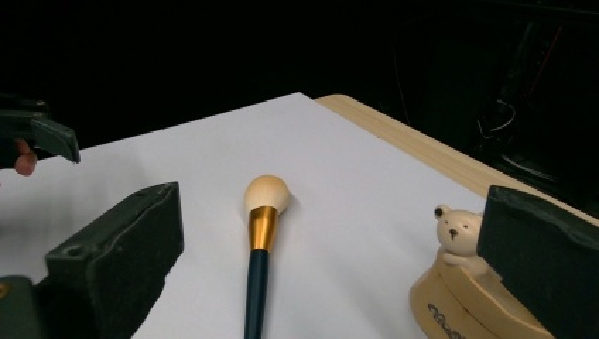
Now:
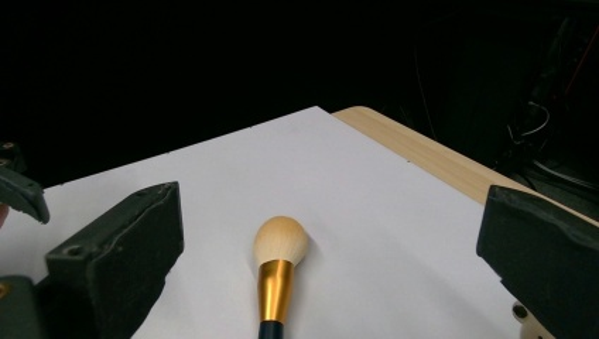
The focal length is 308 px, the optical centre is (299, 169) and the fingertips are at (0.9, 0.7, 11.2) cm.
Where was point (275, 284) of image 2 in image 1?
[262, 223]
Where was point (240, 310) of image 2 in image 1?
[232, 247]
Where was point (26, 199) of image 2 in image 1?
[64, 141]
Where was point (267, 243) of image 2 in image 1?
[256, 193]
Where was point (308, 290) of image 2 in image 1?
[289, 233]
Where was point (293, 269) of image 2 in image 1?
[277, 215]
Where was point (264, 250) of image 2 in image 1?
[254, 199]
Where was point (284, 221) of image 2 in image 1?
[271, 178]
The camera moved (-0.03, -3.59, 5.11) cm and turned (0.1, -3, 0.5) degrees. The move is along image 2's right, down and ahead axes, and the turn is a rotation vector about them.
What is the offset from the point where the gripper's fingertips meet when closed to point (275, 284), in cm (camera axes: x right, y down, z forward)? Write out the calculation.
In image 1: (262, 223)
Lens distortion: small
Corrected for the turn = (262, 223) rotated by (-0.1, 3, -0.5) degrees = (279, 224)
Parallax in y = 224 - 284 = -60 px
Pixels from centre = 224 - 169 = 55 px
Depth = (focal length * move down - pixels from centre * move ahead) / parallax = (308 * (-3.59) - 55 * 5.11) / (-60) = (-1105.72 - 281.05) / (-60) = -1386.77 / (-60) = 23.1 cm
Right of the camera = (x - centre x) * depth / focal length = (275 - 299) * 23.1 / 308 = -1.8 cm
Down from the camera = (y - centre y) * depth / focal length = (284 - 169) * 23.1 / 308 = 8.6 cm
From the fingertips = (right, down, depth) - fingertips = (-1.8, 8.6, 23.1) - (0.9, 0.7, 11.2) = (-2.7, 7.9, 11.9) cm
Between the fingers? no
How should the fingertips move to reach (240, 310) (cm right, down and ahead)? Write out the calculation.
In image 1: (232, 247)
Lens distortion: small
Corrected for the turn = (232, 247) rotated by (-0.1, 3, -0.5) degrees = (249, 247)
Parallax in y = 247 - 310 = -63 px
Pixels from centre = 247 - 169 = 78 px
Depth = (focal length * move down - pixels from centre * move ahead) / parallax = (308 * (-3.59) - 78 * 5.11) / (-63) = (-1105.72 - 398.58) / (-63) = -1504.3 / (-63) = 23.9 cm
Right of the camera = (x - centre x) * depth / focal length = (240 - 299) * 23.9 / 308 = -4.6 cm
Down from the camera = (y - centre y) * depth / focal length = (310 - 169) * 23.9 / 308 = 10.9 cm
From the fingertips = (right, down, depth) - fingertips = (-4.6, 10.9, 23.9) - (0.9, 0.7, 11.2) = (-5.5, 10.2, 12.7) cm
Between the fingers? no
